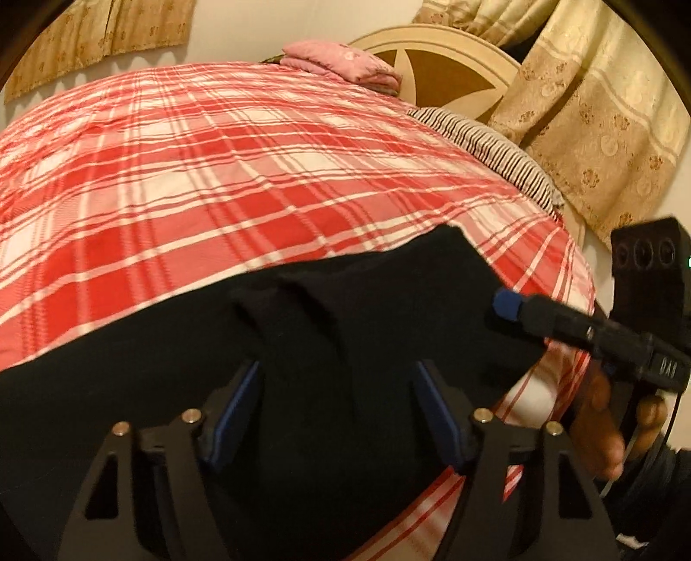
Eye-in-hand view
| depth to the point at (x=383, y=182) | 0.282 m. |
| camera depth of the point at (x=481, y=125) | 0.693 m. |
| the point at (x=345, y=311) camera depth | 0.141 m. |
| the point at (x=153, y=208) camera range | 0.159 m. |
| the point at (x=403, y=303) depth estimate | 0.159 m. |
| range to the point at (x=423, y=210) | 0.259 m. |
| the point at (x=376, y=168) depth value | 0.309 m. |
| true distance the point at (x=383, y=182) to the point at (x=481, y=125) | 0.776 m. |
